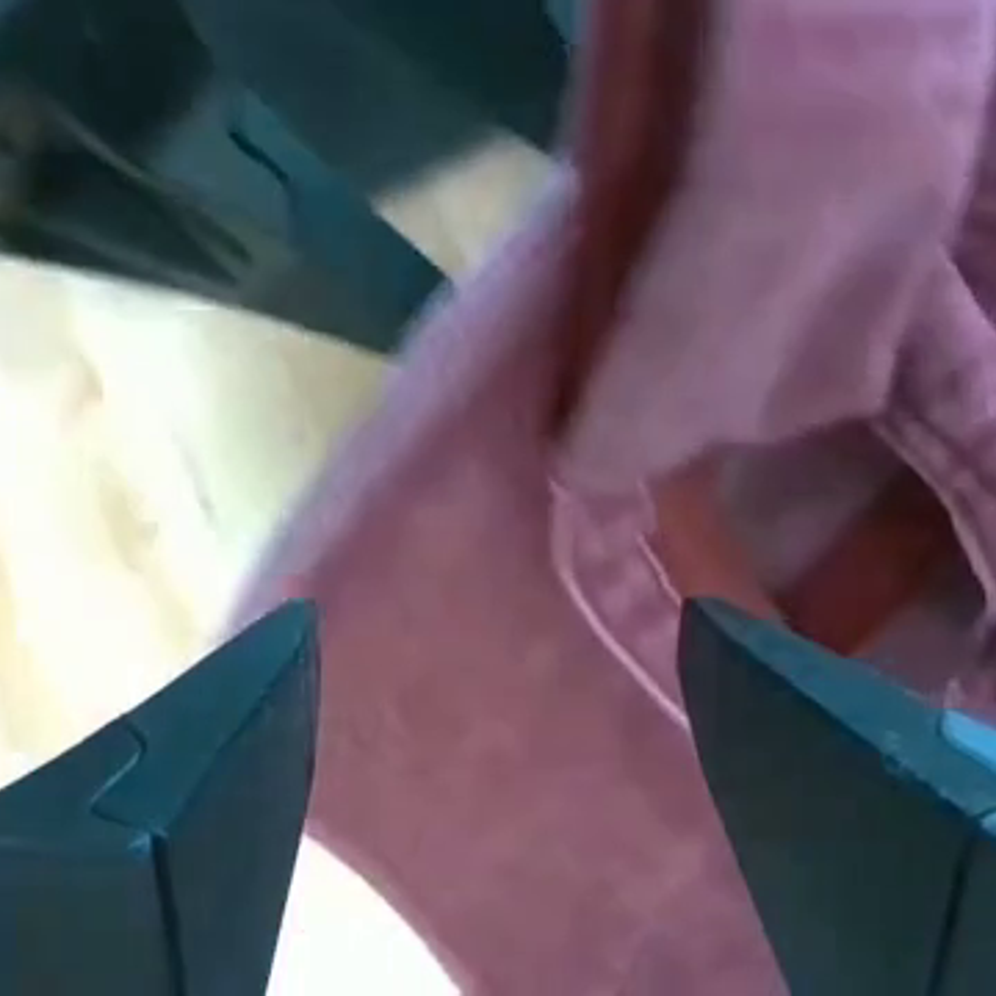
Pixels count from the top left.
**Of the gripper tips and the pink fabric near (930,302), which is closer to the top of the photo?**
The pink fabric near (930,302)

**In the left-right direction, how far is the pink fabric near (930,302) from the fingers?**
Right: 0.071 metres

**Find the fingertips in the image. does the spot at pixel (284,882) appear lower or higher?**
Lower

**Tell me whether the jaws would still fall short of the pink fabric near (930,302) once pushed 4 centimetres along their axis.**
Yep

